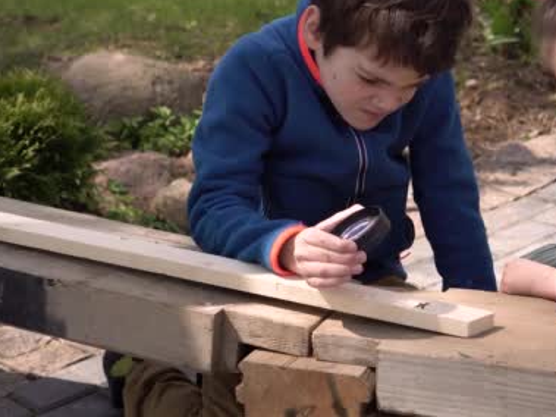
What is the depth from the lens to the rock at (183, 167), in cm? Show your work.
Edges: (189, 150), (189, 180)
Physical size parallel to the image plane ≈ 12.3 cm
Size in the image = 180 − 150 = 30 px
Focal length ≈ 1300 px
Depth = focal length × physical size / size in the image = 1300 × 12.3 / 30 = 533.0 cm
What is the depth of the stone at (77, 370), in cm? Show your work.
Edges: (52, 376), (105, 376)
Physical size parallel to the image plane ≈ 14.8 cm
Size in the image = 105 − 52 = 53 px
Depth = focal length × physical size / size in the image = 1300 × 14.8 / 53 = 363.0 cm
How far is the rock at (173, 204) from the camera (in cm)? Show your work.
Edges: (181, 177), (182, 232)
Physical size parallel to the image plane ≈ 20.0 cm
Size in the image = √((182 − 181)² + (232 − 177)²) = 55 px
Depth = focal length × physical size / size in the image = 1300 × 20.0 / 55 = 472.7 cm
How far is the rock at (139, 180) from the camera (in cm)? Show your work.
Edges: (94, 178), (174, 178)
Physical size parallel to the image plane ≈ 31.5 cm
Size in the image = 174 − 94 = 80 px
Depth = focal length × physical size / size in the image = 1300 × 31.5 / 80 = 511.9 cm
